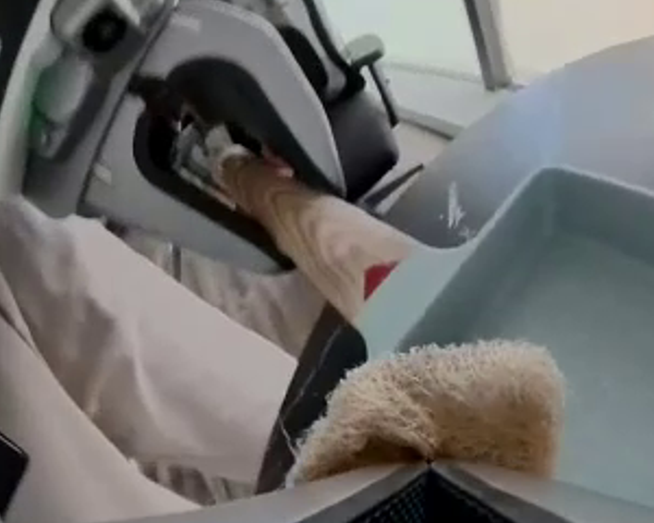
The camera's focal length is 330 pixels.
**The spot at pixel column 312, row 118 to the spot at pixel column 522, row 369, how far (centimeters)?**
roughly 13.0 cm

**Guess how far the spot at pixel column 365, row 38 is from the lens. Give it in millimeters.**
roughly 797 mm

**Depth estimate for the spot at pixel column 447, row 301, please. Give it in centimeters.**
roughly 10.6 cm

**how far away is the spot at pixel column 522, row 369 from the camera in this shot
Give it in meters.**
roughly 0.088 m

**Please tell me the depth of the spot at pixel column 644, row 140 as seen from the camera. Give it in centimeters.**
roughly 12.6 cm

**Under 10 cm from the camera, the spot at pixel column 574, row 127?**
no

